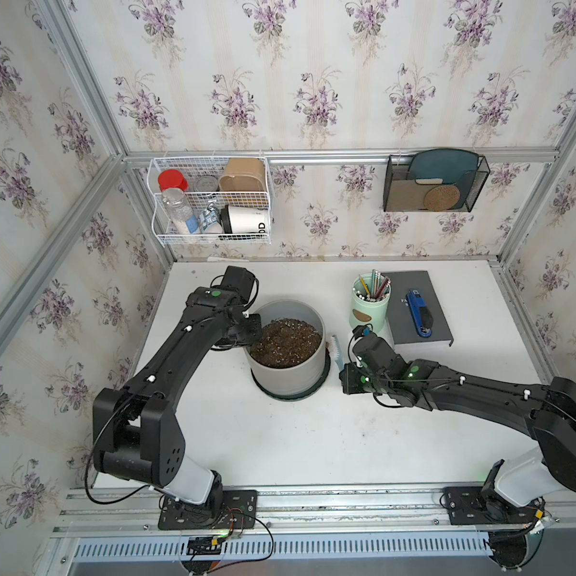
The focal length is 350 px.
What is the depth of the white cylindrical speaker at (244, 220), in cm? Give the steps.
Real span ~ 12.9 cm
Opposite edges: (219, 220), (268, 220)
Span in the image = 268 - 219 = 49 px
Depth = focal length * real span / span in the image = 350 * 12.9 / 49 = 92.1 cm
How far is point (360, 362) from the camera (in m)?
0.68
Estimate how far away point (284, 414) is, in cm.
88.1
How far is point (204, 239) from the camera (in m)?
0.97
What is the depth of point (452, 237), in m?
1.22
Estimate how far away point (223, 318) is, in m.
0.58
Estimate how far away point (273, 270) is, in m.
1.21
